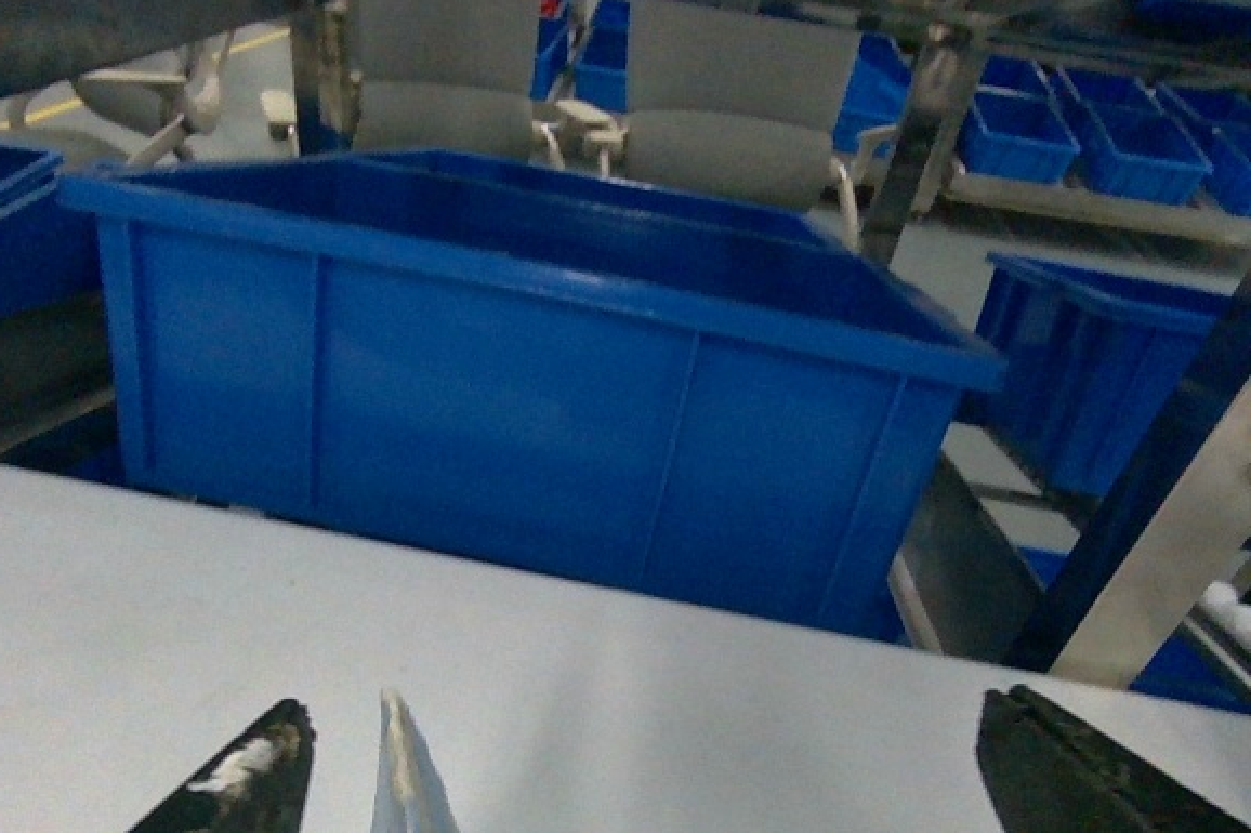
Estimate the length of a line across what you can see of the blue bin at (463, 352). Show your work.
Physical size ≈ 43.1 cm
Opposite edges: (105, 280), (935, 449)
Size in pixels = sqrt((935 - 105)^2 + (449 - 280)^2) = 847 px
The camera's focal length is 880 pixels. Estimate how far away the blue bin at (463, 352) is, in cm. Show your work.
Depth = focal length * physical size / size in pixels = 880 * 43.1 / 847 = 44.8 cm
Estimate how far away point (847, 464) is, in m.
0.437
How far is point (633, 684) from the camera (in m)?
0.371
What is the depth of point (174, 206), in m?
0.416
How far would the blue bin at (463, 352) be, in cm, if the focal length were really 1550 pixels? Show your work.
Depth = focal length * physical size / size in pixels = 1550 * 43.1 / 847 = 78.9 cm
